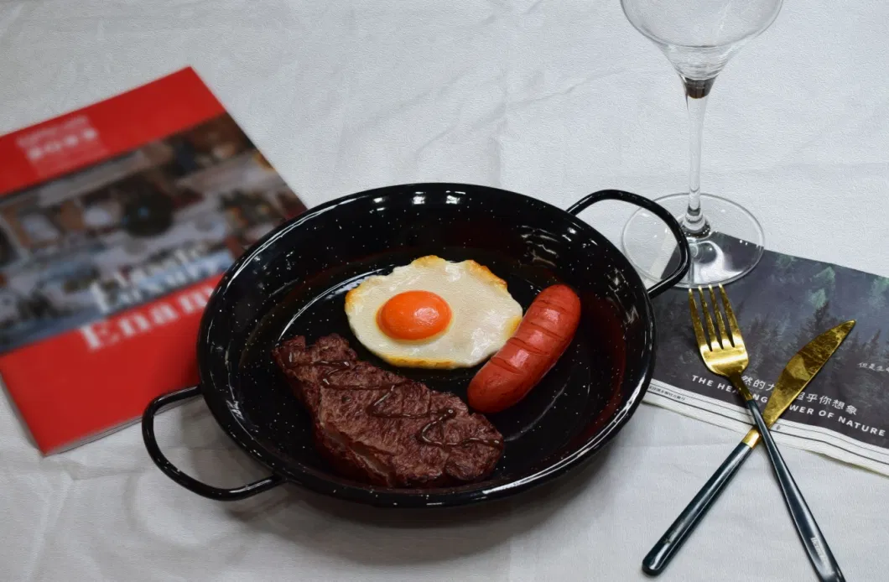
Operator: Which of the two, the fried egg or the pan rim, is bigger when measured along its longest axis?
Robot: pan rim
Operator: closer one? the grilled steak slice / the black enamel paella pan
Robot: grilled steak slice
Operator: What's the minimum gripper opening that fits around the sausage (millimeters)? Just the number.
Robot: 26
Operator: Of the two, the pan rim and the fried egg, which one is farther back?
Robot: fried egg
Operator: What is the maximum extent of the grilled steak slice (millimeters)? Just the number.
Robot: 124
